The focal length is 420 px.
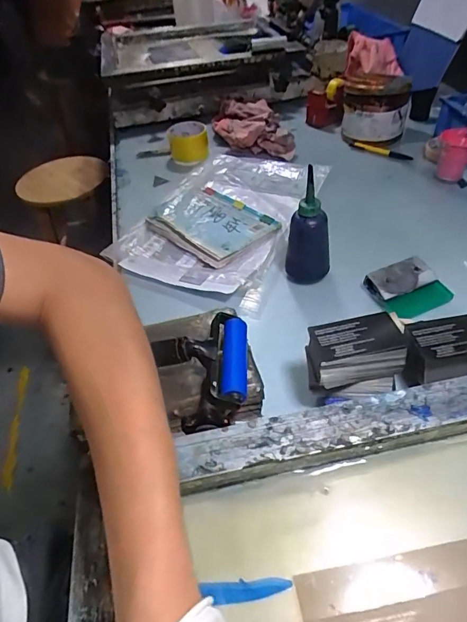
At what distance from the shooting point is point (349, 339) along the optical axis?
43.9 centimetres

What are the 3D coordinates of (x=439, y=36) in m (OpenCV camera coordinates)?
(0.454, -0.607, 0.930)

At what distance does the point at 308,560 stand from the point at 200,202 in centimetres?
66.4

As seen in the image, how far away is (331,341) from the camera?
440mm

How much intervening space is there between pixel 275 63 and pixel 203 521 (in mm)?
1158

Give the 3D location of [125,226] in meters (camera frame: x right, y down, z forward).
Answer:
(-0.209, -0.163, 0.814)

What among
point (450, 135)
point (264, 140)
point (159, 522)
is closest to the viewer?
point (159, 522)

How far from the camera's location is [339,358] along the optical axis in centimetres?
42.3

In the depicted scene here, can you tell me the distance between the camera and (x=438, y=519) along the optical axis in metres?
0.305

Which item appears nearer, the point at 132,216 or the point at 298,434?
the point at 298,434

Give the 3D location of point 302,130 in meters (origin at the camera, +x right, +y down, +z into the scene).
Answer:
(0.178, -0.469, 1.096)

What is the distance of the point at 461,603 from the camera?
271mm

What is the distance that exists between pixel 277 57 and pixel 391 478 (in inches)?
44.72

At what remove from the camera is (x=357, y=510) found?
1.037 feet

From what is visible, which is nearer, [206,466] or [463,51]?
[206,466]

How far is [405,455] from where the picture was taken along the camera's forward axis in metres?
0.340

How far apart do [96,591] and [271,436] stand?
15.8 centimetres

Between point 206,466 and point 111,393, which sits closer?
point 111,393

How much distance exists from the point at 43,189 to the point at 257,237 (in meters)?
1.012

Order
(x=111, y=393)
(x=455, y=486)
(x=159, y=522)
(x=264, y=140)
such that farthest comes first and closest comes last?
(x=264, y=140) → (x=455, y=486) → (x=111, y=393) → (x=159, y=522)

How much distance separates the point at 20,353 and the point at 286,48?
1.399 m

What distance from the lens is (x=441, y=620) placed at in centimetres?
26.5

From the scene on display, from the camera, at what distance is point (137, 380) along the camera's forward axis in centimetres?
27.3
